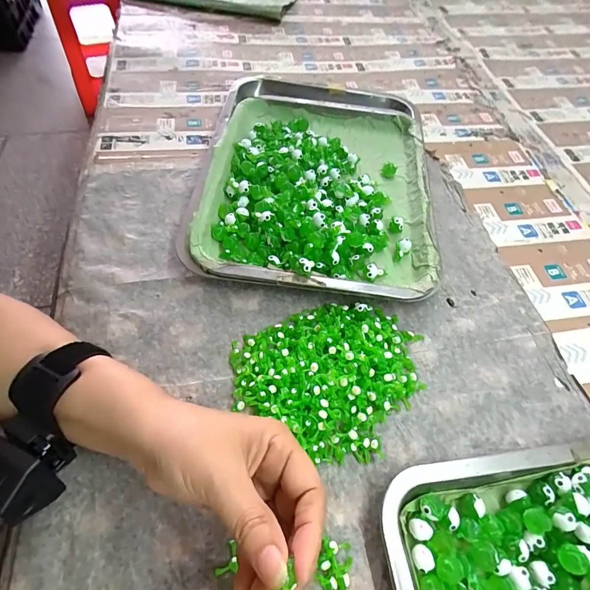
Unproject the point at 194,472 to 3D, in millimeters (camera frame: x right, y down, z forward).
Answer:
(-50, 89, 177)

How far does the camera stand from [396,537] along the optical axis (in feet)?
0.759

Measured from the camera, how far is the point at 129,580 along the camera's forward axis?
0.726 ft

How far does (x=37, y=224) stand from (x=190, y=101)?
1.087 m

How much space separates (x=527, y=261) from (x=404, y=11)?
2.089 ft

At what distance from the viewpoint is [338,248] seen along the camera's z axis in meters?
0.344

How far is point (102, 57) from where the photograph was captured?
164.5 centimetres

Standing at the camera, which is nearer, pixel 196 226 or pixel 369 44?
pixel 196 226

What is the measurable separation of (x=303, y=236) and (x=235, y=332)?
11.2 centimetres

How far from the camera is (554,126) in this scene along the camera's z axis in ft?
1.776

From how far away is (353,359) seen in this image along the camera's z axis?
0.942 ft

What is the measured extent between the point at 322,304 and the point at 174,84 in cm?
42.2

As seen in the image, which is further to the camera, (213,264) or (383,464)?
(213,264)

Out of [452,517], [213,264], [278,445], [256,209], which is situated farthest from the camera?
[256,209]

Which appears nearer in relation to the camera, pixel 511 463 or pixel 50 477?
pixel 50 477

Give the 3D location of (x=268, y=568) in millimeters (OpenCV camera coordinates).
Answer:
(-11, 119, 154)

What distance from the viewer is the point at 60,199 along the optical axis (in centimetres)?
131.7

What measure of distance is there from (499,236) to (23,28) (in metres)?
2.537

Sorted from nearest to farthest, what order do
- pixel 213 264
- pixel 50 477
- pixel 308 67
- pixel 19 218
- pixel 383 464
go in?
pixel 50 477 → pixel 383 464 → pixel 213 264 → pixel 308 67 → pixel 19 218

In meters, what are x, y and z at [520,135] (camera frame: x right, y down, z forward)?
(0.332, -0.235, 0.521)

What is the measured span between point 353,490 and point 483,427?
121 millimetres

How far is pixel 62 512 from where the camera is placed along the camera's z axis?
0.238 meters

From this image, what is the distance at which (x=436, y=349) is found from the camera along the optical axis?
0.326 metres
